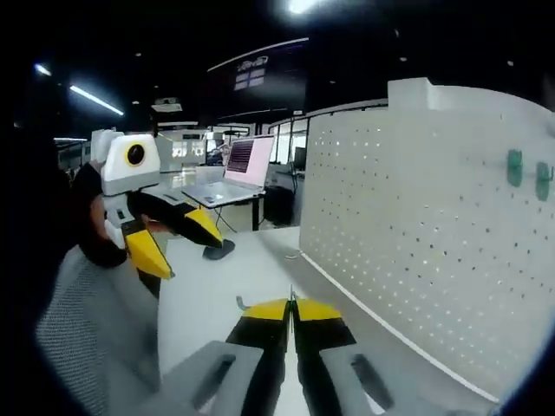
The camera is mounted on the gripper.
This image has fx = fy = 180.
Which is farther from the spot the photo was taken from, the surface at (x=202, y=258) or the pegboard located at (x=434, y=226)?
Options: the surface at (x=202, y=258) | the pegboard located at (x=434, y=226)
the surface at (x=202, y=258)
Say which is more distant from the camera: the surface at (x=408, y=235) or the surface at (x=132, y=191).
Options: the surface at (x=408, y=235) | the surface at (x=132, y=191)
the surface at (x=408, y=235)
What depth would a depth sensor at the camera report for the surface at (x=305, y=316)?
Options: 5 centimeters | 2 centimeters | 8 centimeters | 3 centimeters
8 centimeters
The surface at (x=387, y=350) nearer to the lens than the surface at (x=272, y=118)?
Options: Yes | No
Yes
